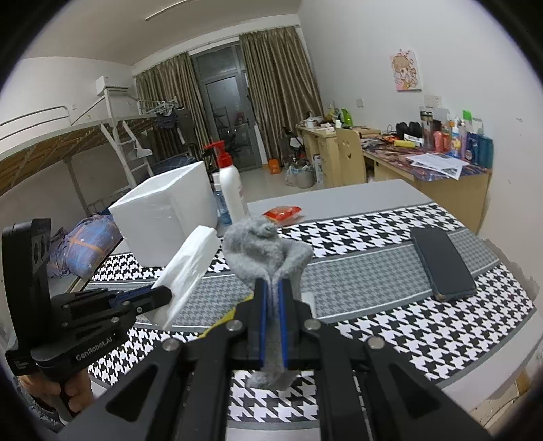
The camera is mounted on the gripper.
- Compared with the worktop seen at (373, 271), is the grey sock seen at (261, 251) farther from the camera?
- No
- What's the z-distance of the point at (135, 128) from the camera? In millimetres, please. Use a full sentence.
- The depth of the point at (135, 128) is 2326mm.
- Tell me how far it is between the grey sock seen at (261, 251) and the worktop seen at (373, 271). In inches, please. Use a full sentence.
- The direct distance between the grey sock seen at (261, 251) and the worktop seen at (373, 271) works out to 9in.
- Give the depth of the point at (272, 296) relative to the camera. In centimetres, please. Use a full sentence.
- The distance between the lens and the point at (272, 296) is 11cm.
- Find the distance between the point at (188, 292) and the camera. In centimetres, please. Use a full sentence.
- Seen from the camera, the point at (188, 292) lies at a depth of 18cm.
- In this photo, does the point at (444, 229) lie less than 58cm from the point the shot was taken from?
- Yes
